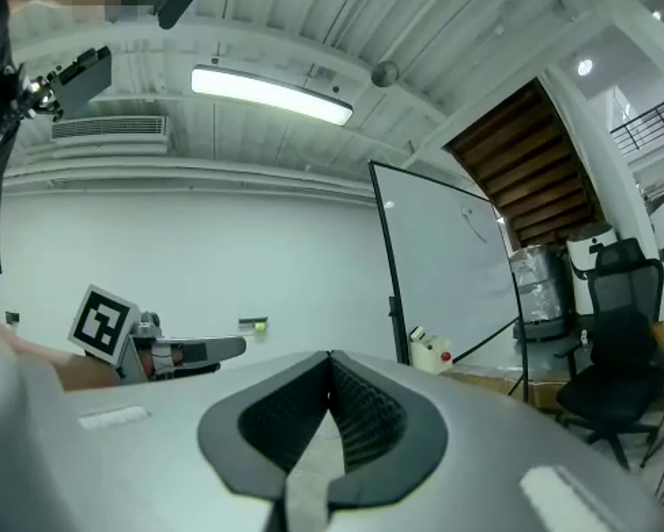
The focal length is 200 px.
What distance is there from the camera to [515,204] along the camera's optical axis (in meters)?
2.138

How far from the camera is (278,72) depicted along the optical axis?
1.168 m

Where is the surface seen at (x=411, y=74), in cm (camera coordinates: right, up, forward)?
(66.9, 157.5, 123.6)

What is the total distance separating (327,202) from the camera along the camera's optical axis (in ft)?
9.008

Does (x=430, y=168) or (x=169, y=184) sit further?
(x=430, y=168)

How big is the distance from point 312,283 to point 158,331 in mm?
2176

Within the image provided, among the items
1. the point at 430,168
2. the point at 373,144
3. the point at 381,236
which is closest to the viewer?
the point at 373,144

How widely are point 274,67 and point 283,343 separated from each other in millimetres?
2477

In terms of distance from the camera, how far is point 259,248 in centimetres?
219.7

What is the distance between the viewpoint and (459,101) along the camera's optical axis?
4.501 ft

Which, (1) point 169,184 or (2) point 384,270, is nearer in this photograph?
(1) point 169,184

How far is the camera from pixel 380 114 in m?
1.699

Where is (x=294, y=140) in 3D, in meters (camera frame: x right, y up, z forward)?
(-0.397, 1.326, 1.938)

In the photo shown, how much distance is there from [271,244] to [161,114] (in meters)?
1.724

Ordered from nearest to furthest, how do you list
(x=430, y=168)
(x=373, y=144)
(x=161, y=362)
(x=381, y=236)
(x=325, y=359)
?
(x=325, y=359), (x=161, y=362), (x=373, y=144), (x=430, y=168), (x=381, y=236)

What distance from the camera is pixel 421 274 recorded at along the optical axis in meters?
0.751

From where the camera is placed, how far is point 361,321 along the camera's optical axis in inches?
99.27

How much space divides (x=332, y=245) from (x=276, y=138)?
142.0cm

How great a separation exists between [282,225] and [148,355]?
7.657ft

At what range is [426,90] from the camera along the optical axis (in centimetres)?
138.7

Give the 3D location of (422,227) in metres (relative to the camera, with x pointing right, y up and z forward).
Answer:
(0.384, 0.158, 0.820)

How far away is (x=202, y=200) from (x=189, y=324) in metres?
1.338

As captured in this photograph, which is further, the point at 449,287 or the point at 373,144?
the point at 373,144
